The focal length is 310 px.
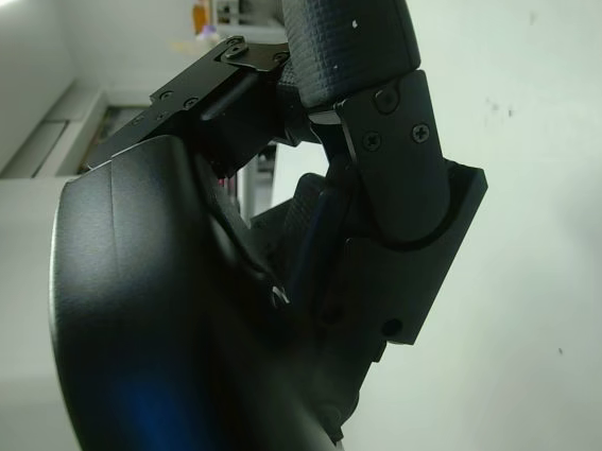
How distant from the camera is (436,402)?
238 mm

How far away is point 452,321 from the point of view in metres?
0.218

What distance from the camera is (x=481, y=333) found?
195 mm

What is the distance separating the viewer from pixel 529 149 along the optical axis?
0.157m

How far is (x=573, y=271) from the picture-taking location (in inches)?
5.60

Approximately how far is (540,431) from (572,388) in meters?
0.034

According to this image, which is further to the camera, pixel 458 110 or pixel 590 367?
pixel 458 110

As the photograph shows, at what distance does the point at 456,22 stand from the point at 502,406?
0.753ft

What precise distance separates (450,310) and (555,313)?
7.3cm

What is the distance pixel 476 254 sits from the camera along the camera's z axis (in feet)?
0.640

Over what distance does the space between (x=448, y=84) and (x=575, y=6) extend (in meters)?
0.077

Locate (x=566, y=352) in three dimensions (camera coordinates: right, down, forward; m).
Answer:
(0.123, 0.059, 0.148)

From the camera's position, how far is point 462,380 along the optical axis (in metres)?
0.213

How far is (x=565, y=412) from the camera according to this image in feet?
0.490

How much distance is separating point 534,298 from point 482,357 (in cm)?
5.6

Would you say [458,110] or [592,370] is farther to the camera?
[458,110]

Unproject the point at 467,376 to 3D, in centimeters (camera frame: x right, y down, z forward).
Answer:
(10.8, 9.8, 20.8)

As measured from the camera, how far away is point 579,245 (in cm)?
13.9

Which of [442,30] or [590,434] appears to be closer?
[590,434]

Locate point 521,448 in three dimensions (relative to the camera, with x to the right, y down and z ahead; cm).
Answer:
(12.0, 12.1, 17.2)

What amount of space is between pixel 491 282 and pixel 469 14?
157mm
